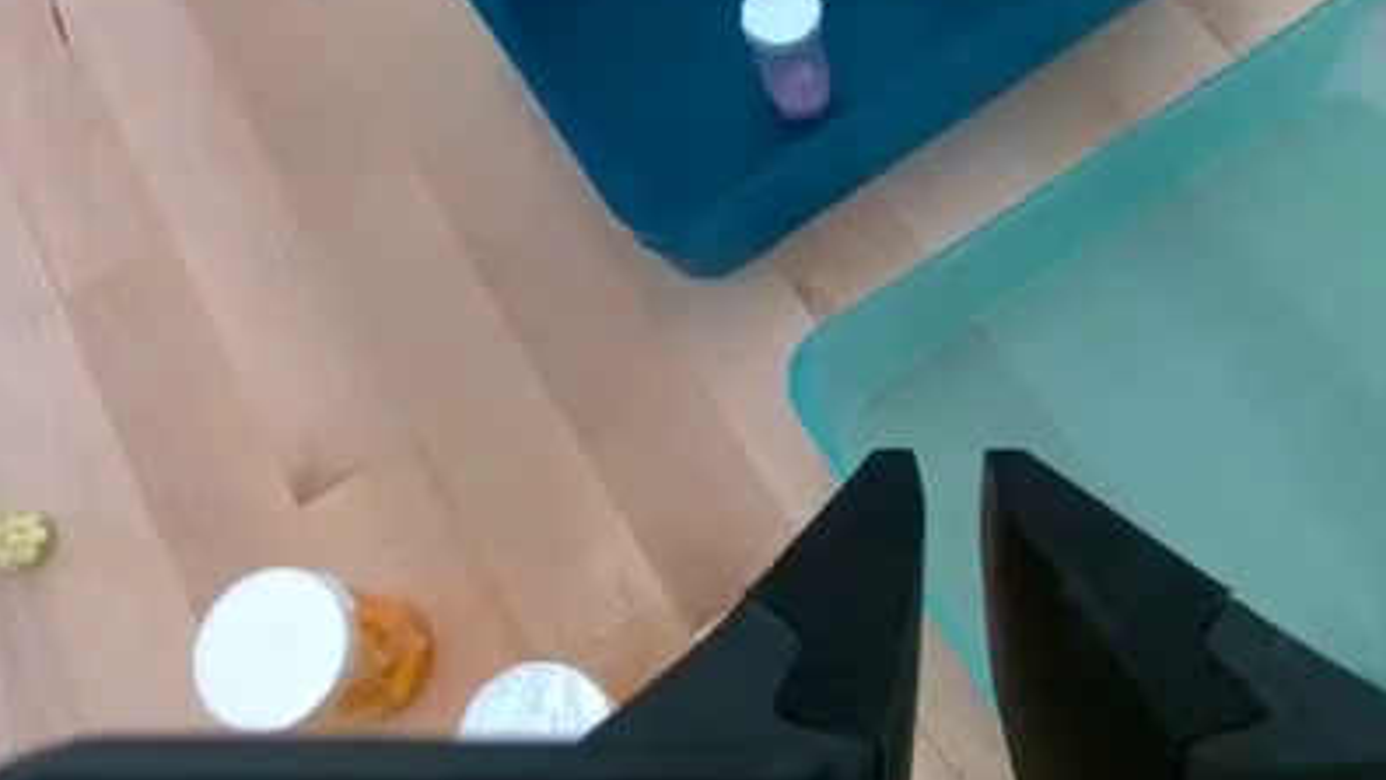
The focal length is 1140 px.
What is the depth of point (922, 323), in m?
0.378
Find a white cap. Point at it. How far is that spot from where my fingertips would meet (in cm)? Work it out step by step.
Where the fingertips would meet: pixel (967, 497), depth ≈ 10.9 cm
White cap: pixel (278, 634), depth ≈ 31.0 cm
Forward = object depth - fingertip depth = 31.0 - 10.9 = 20.1 cm
Right of the fingertips ≈ -17.0 cm
Down from the fingertips ≈ 7.3 cm
Total distance = sqrt(forward^2 + right^2 + down^2) = sqrt(20.1^2 + (-17.0)^2 + 7.3^2) = 27.3 cm
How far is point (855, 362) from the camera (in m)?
0.373
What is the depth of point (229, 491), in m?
0.395
